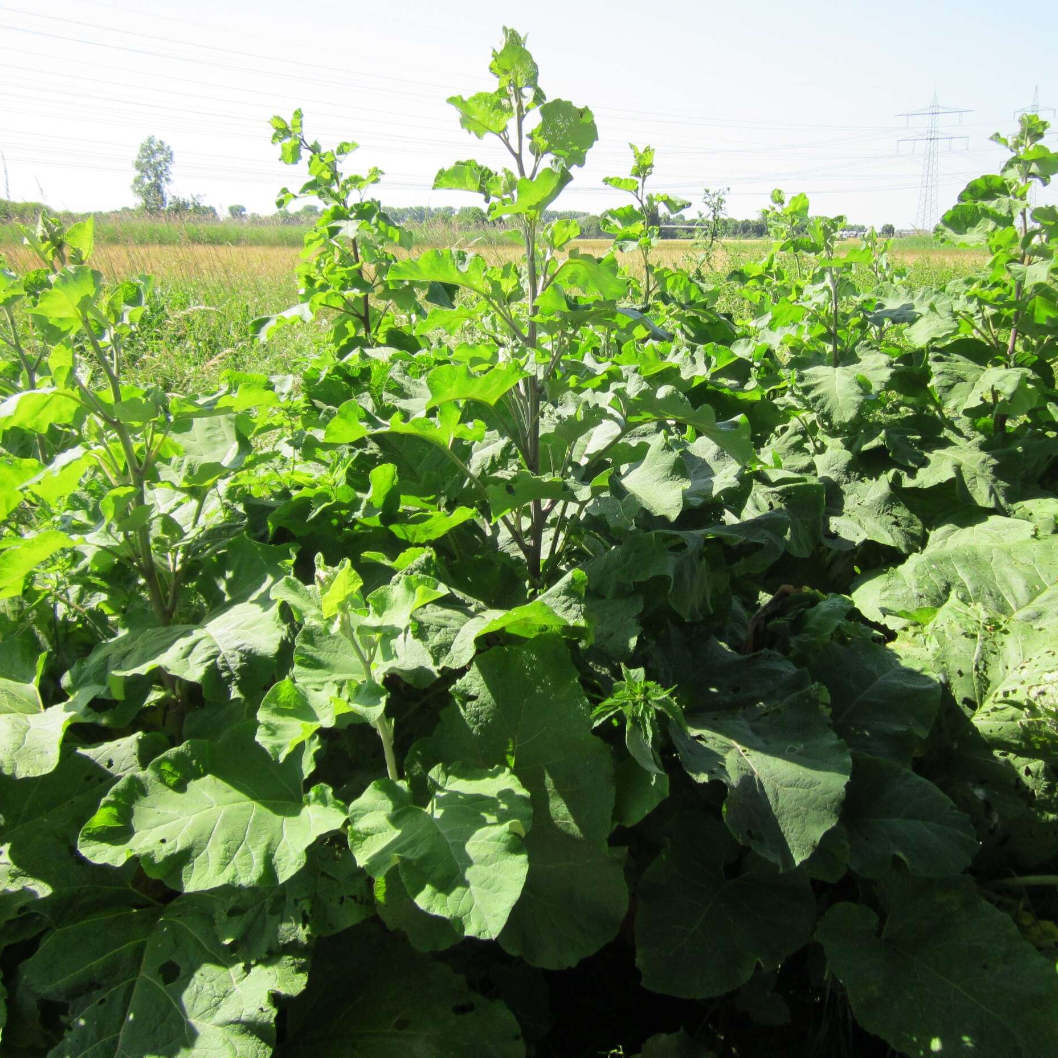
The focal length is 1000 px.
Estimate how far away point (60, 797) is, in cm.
114.2
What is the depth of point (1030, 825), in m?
1.293
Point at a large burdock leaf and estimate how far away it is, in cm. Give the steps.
Pixel: (559, 789)
Endpoints: (508, 646), (582, 957)
Size in pixels = √((582 - 508)² + (957 - 646)²) = 320 px
True size ≈ 36.0 cm
Distance from the camera = focal length · true size / size in pixels = 1000 · 36.0 / 320 = 112.5 cm
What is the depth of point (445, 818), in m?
1.037
